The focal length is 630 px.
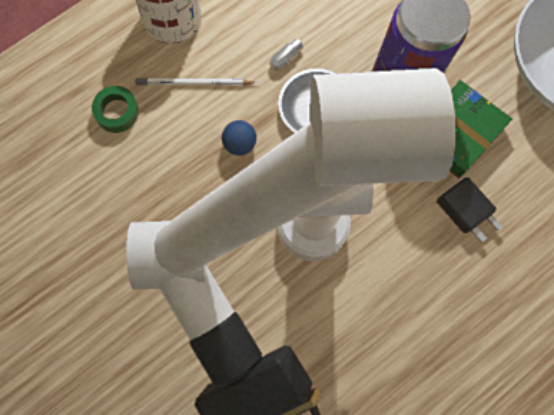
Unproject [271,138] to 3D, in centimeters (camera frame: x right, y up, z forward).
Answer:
(-0.7, 8.0, 72.6)

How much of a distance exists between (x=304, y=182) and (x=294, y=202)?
0.022 m

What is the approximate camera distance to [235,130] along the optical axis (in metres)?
0.685

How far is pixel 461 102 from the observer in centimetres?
71.3

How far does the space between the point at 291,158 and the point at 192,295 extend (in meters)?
0.209

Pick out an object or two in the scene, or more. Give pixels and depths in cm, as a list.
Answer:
- plug (285, 55): 73.2 cm
- jar (424, 30): 59.7 cm

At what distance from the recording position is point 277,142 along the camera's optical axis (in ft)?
2.378

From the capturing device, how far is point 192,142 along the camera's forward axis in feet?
2.367

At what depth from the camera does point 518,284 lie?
2.277 feet

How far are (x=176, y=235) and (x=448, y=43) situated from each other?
315 mm

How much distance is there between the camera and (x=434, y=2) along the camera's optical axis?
1.985 feet

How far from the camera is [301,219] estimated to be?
0.609m

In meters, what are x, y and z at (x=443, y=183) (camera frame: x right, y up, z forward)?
(0.182, 0.027, 0.719)

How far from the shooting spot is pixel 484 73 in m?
0.754
